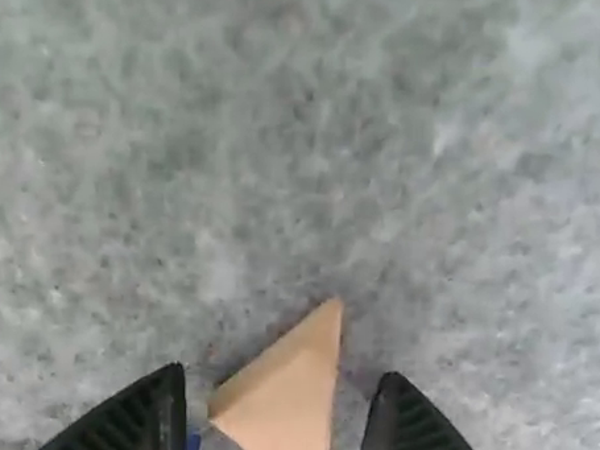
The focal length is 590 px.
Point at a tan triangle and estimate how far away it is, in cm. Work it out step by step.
Pixel: (272, 407)
Endpoints: (216, 392), (331, 403)
Span in the image = sqrt((331 - 216)**2 + (403 - 392)**2) = 116 px
Physical span ~ 2.3 cm
Distance from the camera = focal length * physical span / span in the image = 590 * 2.3 / 116 = 11.7 cm
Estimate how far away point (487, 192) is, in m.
0.108
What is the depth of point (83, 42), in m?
0.100
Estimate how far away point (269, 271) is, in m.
0.115
